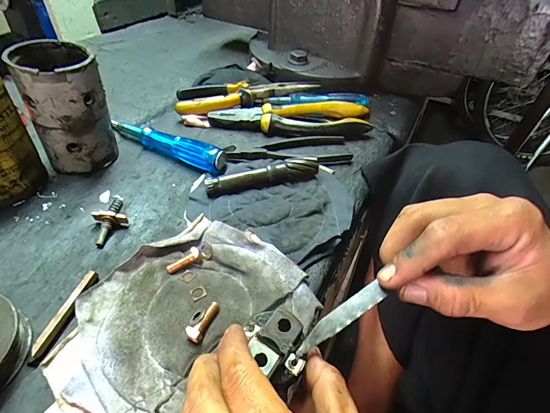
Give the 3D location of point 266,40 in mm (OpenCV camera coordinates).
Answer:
(-14, -279, 543)

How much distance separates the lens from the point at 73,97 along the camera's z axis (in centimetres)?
28.3

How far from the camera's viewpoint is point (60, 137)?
304 mm

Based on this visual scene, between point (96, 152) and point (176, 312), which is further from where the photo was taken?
point (96, 152)

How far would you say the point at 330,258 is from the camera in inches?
11.01

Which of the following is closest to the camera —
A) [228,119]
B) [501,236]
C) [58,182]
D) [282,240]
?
[501,236]

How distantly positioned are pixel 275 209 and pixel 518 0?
0.38 m

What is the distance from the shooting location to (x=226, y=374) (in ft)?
0.53

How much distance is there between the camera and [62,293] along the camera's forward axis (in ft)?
0.80

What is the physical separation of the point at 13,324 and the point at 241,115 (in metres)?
0.30

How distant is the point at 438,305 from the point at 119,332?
205 millimetres

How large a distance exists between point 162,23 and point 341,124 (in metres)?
0.56

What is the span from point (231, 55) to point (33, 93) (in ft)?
1.30

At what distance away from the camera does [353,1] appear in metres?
0.44

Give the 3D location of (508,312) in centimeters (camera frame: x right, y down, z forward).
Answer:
(13.4, 6.1, 18.5)

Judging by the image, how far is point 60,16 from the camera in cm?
69.3

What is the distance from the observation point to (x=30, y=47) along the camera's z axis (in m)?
0.29

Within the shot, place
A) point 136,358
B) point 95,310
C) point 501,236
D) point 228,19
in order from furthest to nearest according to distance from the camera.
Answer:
point 228,19 → point 95,310 → point 136,358 → point 501,236

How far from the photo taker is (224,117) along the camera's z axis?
40.9cm

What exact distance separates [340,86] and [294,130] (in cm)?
12.5

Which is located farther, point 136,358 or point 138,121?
point 138,121

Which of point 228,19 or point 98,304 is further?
point 228,19

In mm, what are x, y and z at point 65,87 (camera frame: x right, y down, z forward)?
(-178, -101, 275)
